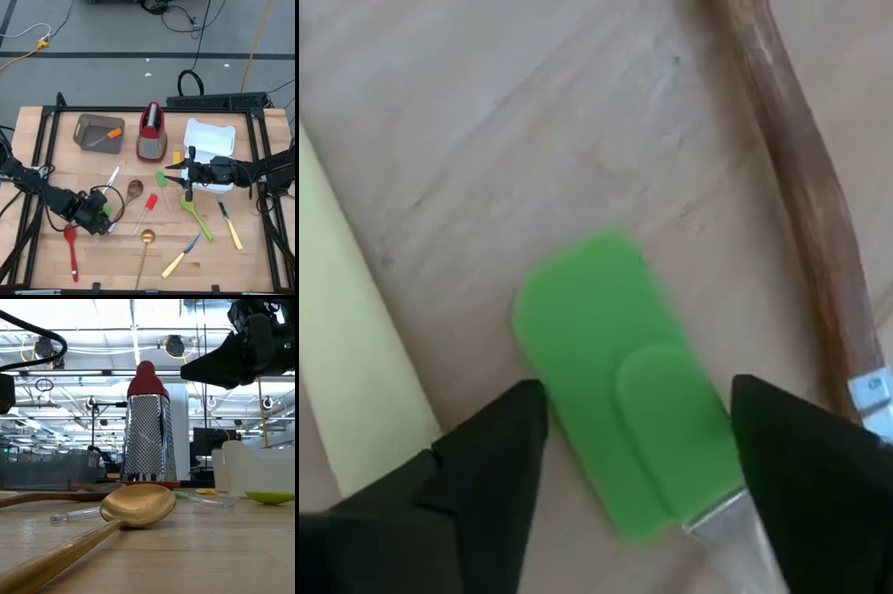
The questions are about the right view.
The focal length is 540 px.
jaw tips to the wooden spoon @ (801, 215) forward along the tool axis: 0.8 centimetres.
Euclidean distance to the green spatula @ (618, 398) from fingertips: 1.1 centimetres.
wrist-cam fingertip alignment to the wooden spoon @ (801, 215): Right 3.3 centimetres, then up 3.6 centimetres.
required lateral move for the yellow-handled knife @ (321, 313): Left.
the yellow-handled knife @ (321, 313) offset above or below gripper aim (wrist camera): Up 2.3 centimetres.
